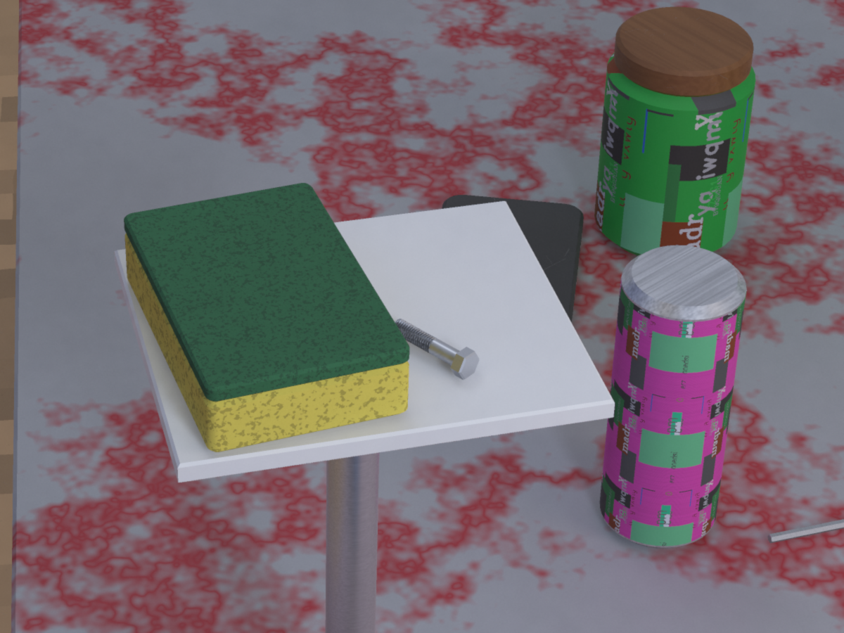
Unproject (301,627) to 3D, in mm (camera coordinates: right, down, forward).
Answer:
(-52, 133, 1012)

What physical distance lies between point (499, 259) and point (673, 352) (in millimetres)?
155

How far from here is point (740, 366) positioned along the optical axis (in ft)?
3.84

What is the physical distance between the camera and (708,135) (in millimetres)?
1193

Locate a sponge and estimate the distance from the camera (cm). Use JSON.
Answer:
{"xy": [265, 316], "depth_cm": 78.2}

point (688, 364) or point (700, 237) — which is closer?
point (688, 364)

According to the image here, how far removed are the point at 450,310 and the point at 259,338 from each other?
3.54 inches

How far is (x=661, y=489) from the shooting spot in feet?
3.39

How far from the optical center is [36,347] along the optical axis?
3.830 ft

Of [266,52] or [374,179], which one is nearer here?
[374,179]

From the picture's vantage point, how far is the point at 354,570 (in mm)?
884

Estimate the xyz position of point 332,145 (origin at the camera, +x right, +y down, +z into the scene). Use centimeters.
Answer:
(-5.0, -9.6, 132.6)

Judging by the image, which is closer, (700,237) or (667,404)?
(667,404)

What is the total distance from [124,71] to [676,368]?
1.673 feet

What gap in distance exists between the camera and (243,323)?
77.8cm

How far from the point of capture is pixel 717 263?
1.01 metres

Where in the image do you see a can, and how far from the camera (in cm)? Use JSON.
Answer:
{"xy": [671, 394], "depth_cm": 100.4}

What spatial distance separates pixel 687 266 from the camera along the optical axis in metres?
1.00

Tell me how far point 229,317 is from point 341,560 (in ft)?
0.46
